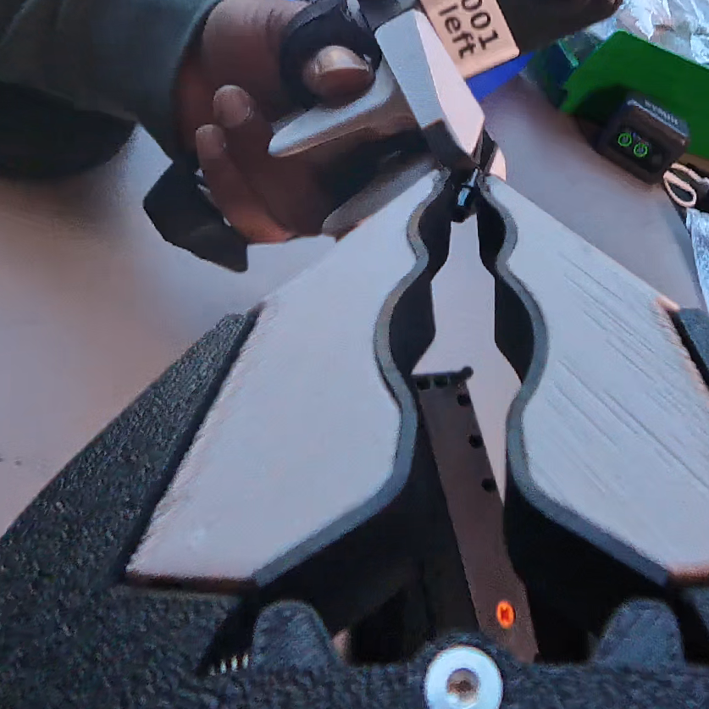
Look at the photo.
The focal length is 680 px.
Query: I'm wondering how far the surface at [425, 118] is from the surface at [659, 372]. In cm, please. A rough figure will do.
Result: 10cm
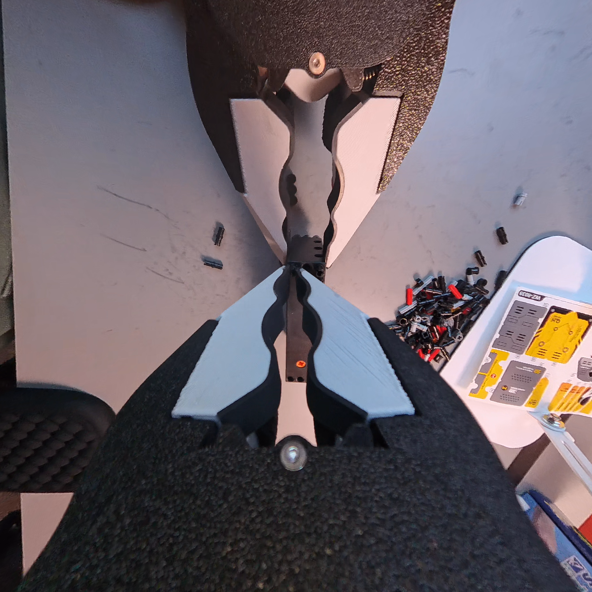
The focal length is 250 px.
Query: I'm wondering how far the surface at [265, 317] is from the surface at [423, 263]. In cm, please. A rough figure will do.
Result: 19cm
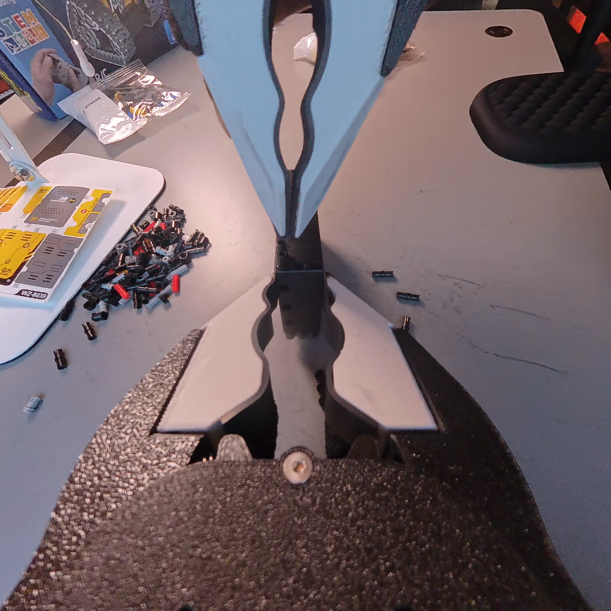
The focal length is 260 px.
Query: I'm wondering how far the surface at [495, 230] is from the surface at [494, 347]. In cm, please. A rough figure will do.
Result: 11cm
